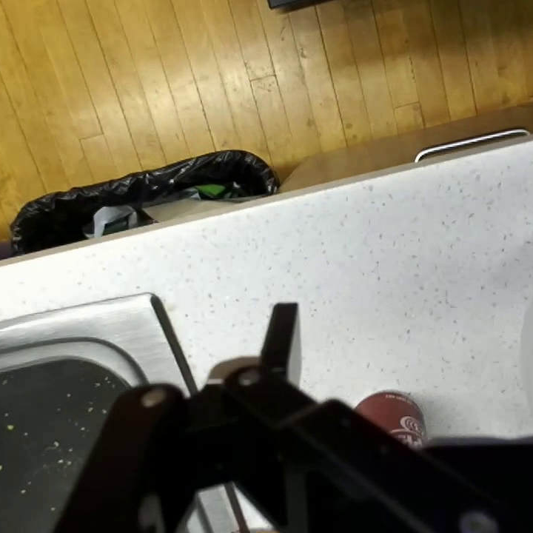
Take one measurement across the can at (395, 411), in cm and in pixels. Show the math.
Real size ≈ 4.9 cm
Opposite edges: (370, 394), (426, 432)
Size in the image = √((426 − 370)² + (432 − 394)²) = 68 px
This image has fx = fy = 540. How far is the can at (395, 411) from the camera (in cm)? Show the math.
Depth = focal length × real size ÷ size in the image = 540 × 4.9 ÷ 68 = 38.9 cm
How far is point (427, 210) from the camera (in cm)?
37.2
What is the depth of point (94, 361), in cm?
40.6
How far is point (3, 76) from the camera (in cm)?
115.6
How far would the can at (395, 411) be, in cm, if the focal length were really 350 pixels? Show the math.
Depth = focal length × real size ÷ size in the image = 350 × 4.9 ÷ 68 = 25.2 cm
